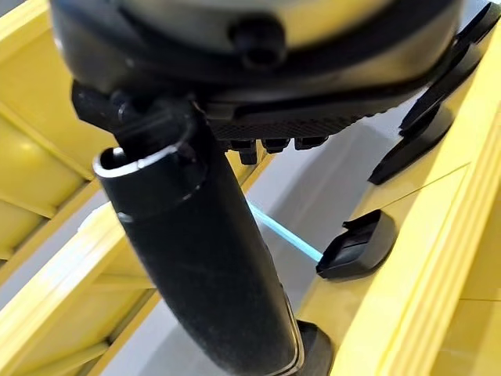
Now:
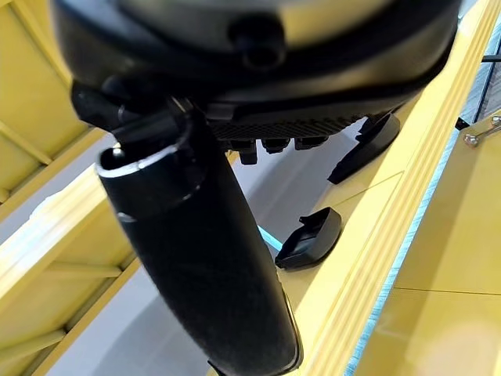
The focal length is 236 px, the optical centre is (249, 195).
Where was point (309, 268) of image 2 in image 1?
[360, 278]
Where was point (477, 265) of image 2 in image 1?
out of view
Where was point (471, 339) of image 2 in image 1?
out of view
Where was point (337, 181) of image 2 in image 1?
[379, 182]
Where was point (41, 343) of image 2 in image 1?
[87, 355]
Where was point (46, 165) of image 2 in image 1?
[89, 181]
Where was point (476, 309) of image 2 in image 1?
out of view
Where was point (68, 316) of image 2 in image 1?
[111, 328]
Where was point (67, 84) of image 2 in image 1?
hidden
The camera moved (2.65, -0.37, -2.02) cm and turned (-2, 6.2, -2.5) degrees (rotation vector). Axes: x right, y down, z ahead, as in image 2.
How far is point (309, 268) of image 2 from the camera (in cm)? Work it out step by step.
Match in image 1: (360, 278)
Lens distortion: small
Without the rotation = (360, 278) rotated by (2, -6.2, 2.5) degrees = (326, 270)
Parallax in x = 326 - 309 = 17 px
Pixels from centre = 326 - 249 = 77 px
Depth = (focal length * move right - pixels from centre * move ahead) / parallax = (236 * 2.65 - 77 * (-2.02)) / 17 = (625.4 - (-155.54)) / 17 = 780.94 / 17 = 45.9 cm
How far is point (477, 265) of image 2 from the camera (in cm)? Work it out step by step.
Match in image 1: out of view, so can't triangulate
Depth ≈ 53.6 cm
